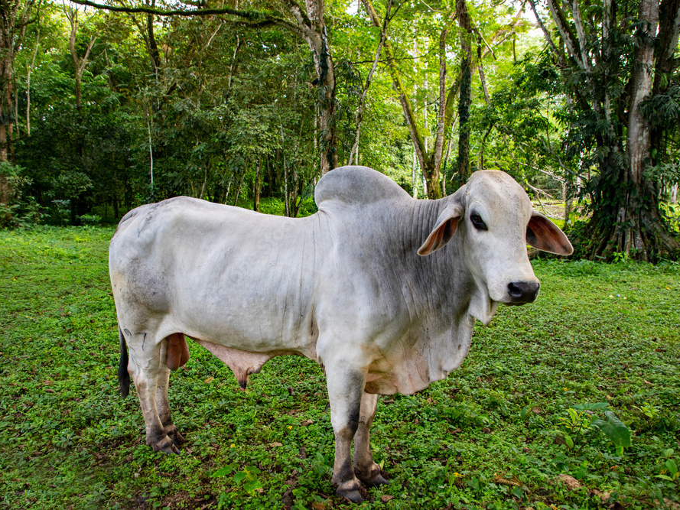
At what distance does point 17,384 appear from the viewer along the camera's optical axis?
13.5ft

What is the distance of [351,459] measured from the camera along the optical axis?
2824 mm

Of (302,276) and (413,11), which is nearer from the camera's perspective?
(302,276)

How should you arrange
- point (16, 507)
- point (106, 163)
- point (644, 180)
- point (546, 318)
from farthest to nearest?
point (106, 163) → point (644, 180) → point (546, 318) → point (16, 507)

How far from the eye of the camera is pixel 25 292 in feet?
22.9

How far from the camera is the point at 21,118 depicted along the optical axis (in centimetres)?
1850

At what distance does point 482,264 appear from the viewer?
240cm

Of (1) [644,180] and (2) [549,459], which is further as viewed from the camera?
(1) [644,180]

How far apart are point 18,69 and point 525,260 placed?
2503 cm

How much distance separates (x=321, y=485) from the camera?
2924mm

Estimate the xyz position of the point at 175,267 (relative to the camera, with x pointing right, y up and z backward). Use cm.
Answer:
(-108, -8, -298)

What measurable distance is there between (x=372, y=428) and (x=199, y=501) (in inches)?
54.4

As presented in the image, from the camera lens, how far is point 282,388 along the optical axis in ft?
14.0

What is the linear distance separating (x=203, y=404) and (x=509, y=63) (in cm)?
1829

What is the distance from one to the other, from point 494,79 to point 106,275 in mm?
16027

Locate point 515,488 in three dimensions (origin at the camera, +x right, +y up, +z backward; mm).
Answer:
(1071, -1429, -2849)

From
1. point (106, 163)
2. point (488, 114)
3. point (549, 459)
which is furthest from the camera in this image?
point (106, 163)

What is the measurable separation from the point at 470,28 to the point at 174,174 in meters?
9.34

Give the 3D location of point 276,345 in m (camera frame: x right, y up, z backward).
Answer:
(-0.40, -0.57, -2.85)

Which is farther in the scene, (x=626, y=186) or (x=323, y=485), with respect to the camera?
(x=626, y=186)

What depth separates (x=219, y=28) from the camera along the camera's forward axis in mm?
13789

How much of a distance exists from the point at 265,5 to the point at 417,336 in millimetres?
13194

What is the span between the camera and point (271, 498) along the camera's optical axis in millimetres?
2790
